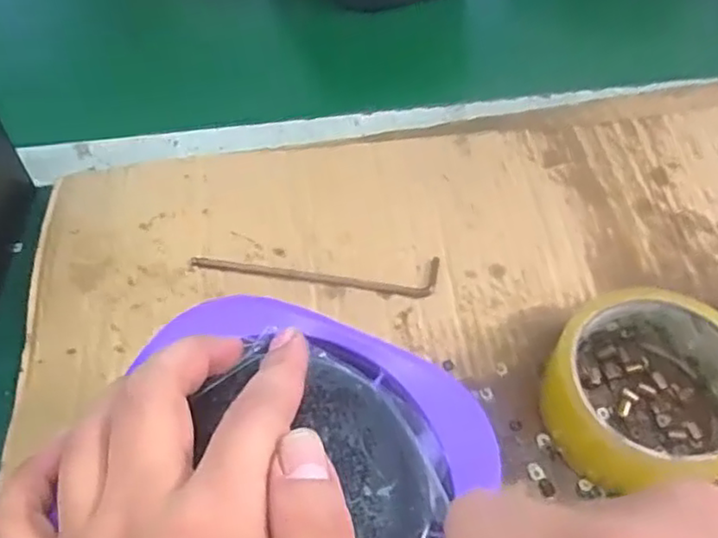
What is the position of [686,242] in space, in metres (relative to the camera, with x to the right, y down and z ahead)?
(0.191, -0.016, 0.397)

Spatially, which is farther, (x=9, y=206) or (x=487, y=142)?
(x=487, y=142)

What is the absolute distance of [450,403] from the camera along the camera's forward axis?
240mm

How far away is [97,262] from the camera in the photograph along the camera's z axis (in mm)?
378

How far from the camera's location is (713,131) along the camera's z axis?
1.443 ft

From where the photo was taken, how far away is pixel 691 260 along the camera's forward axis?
0.39 metres

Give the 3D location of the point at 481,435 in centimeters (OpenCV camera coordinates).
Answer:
(4.3, 5.8, 23.2)

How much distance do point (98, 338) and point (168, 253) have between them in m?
0.06

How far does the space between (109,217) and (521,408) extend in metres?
0.26

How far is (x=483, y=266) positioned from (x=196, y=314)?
18.9 cm

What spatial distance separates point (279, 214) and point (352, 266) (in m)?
0.06

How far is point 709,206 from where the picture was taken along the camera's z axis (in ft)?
1.35

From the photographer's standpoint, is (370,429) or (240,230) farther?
(240,230)

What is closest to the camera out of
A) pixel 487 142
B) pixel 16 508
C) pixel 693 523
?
pixel 693 523

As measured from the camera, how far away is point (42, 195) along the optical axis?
1.401 ft

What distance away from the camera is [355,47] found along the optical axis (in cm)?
62.4

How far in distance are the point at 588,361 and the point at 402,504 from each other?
174mm

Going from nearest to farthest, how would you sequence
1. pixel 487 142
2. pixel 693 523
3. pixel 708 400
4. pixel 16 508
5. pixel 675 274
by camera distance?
pixel 693 523 → pixel 16 508 → pixel 708 400 → pixel 675 274 → pixel 487 142

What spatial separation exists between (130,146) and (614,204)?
318 millimetres

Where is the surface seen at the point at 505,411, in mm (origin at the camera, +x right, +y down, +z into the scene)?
(74, 73, 340)

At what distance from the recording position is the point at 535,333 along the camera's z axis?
36.3 cm

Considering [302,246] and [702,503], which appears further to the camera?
[302,246]

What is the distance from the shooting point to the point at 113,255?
0.38 metres
